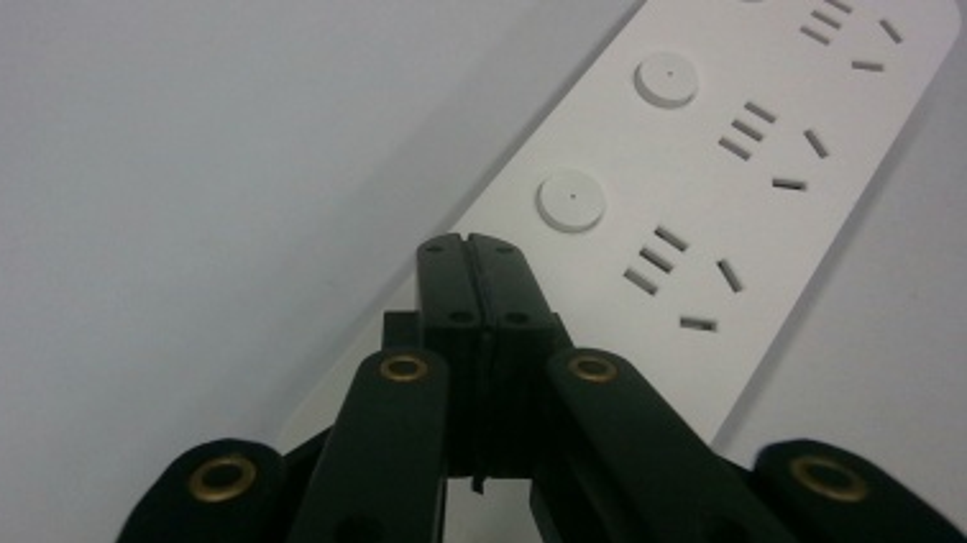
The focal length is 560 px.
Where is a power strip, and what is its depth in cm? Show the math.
Location: (671, 198)
Endpoints: (605, 52), (838, 228)
Size in the image = √((838 - 605)² + (228 - 52)²) = 292 px
Physical size ≈ 6.6 cm
Depth = focal length × physical size / size in the image = 560 × 6.6 / 292 = 12.7 cm
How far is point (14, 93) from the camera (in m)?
0.167
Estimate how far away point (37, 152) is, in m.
0.160
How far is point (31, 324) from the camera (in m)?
0.143
